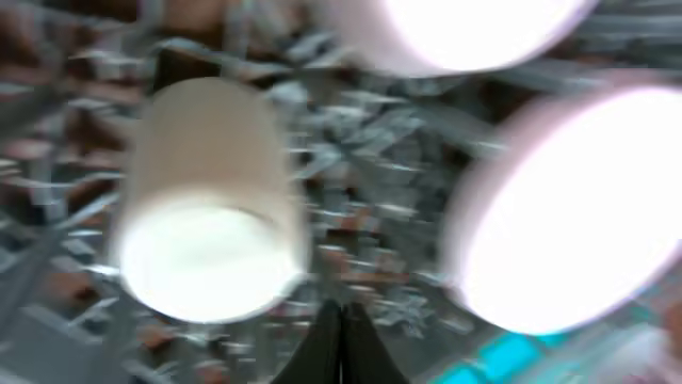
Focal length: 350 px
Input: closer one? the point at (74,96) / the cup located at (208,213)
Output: cup located at (208,213)
